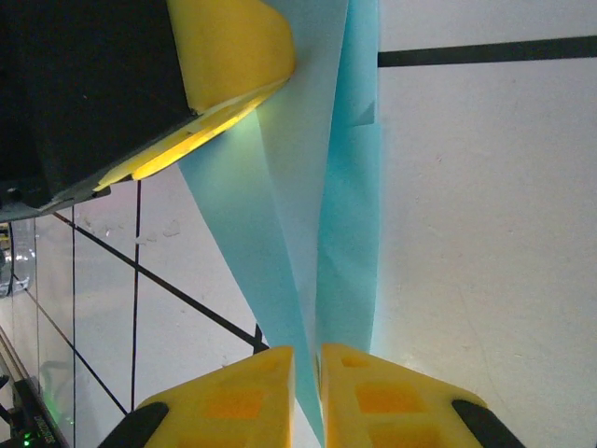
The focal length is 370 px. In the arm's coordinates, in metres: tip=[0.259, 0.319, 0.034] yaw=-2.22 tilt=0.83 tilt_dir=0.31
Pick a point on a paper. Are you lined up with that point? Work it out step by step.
Paper: at (322, 177)
Where the gripper would land if lowered vertically: (356, 340)
Offset right in the image ≈ -0.010 m
Offset up in the image ≈ 0.049 m
Image right, in the arm's axes = (cos(yaw), sin(yaw)) = (cos(-2.22), sin(-2.22)) = (-0.605, -0.797)
Image up, in the arm's axes = (-sin(yaw), cos(yaw)) = (0.797, -0.605)
Move = offset right * image right + offset up * image up = -0.010 * (-0.605, -0.797) + 0.049 * (0.797, -0.605) = (0.045, -0.022) m
Target = tip + move = (0.259, 0.319) + (0.045, -0.022) = (0.304, 0.297) m
Distance to move = sqrt(0.045^2 + (-0.022)^2) = 0.050 m
Lined up (within 0.02 m)? 0.050 >= 0.02, so no
